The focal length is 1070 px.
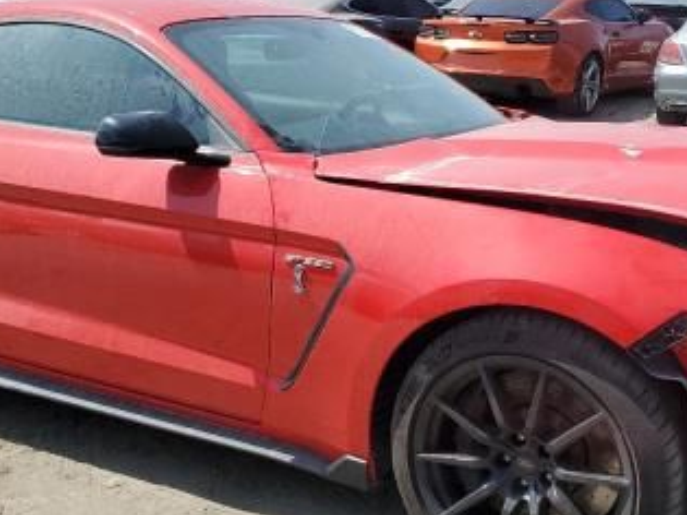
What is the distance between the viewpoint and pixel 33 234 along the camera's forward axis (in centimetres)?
333

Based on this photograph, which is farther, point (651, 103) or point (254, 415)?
point (651, 103)

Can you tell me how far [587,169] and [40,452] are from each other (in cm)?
206

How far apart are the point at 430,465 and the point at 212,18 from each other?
1.66m

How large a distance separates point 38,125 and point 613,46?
9.38 m

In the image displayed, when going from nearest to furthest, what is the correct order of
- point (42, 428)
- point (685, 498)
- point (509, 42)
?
point (685, 498) < point (42, 428) < point (509, 42)

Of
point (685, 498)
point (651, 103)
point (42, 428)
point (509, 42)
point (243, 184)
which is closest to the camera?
point (685, 498)

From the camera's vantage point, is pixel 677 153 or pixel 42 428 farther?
pixel 42 428

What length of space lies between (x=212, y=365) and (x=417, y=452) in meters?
0.66

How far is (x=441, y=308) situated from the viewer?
2676 mm

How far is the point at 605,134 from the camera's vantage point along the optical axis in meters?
3.30

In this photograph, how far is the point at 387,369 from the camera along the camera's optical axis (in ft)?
9.28

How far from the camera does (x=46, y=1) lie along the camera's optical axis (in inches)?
144

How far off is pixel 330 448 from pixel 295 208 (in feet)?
2.20

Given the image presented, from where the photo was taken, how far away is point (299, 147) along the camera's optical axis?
307 centimetres

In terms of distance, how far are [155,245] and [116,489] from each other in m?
0.83

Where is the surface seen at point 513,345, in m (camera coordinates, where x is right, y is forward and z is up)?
(0.41, 2.60, -0.21)

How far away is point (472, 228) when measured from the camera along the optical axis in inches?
106

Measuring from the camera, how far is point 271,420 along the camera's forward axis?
3.03 metres

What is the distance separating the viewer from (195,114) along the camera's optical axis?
317 centimetres

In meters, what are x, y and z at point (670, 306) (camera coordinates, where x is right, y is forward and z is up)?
(0.74, 2.44, -0.11)

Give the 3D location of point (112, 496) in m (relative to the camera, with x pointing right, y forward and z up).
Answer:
(-0.72, 3.33, -0.74)

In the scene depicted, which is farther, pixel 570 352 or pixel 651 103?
pixel 651 103
